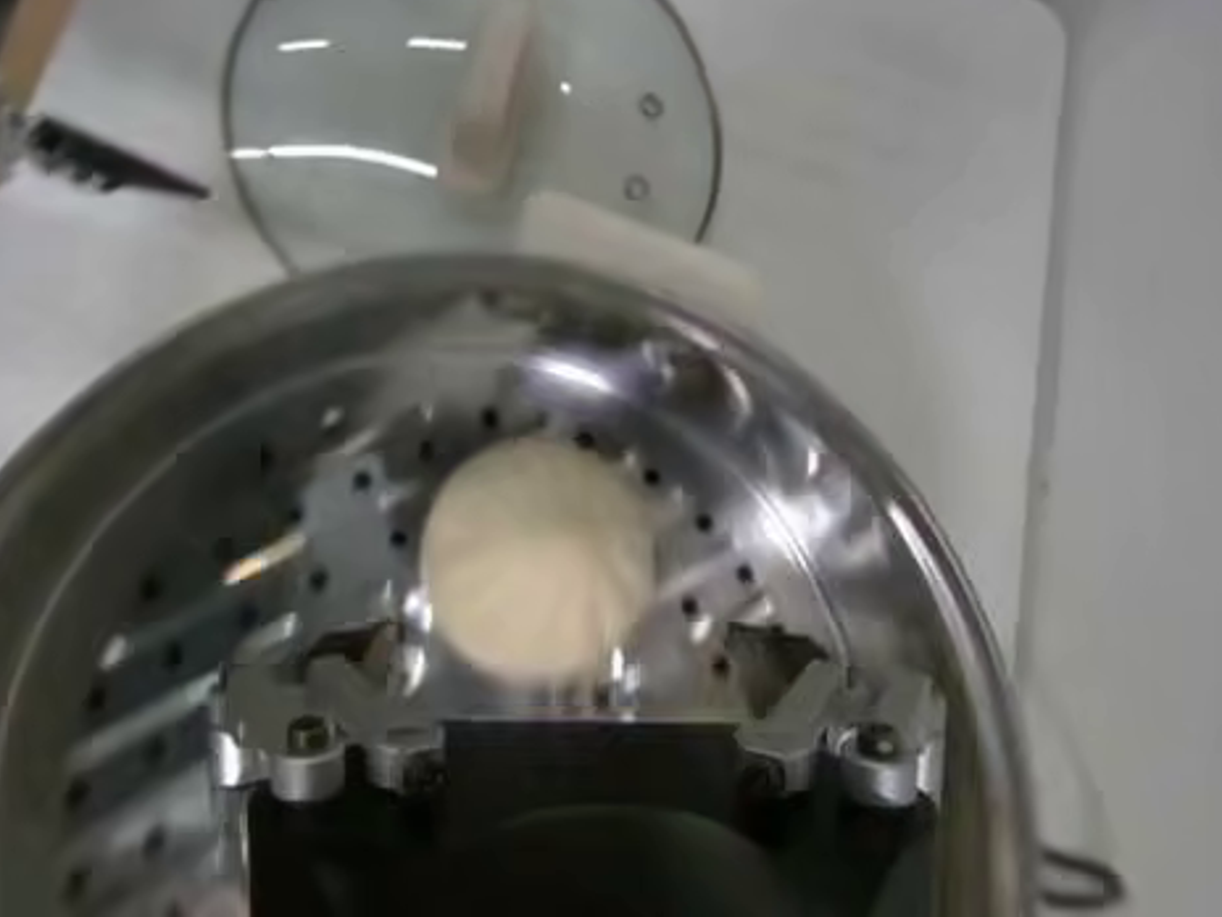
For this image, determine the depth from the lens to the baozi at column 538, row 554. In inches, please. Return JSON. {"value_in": 9.9}
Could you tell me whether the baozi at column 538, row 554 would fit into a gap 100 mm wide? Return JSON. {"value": true}
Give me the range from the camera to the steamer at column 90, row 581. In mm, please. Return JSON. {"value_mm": 265}
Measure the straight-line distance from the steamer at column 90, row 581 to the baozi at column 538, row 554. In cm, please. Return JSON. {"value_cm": 13.9}
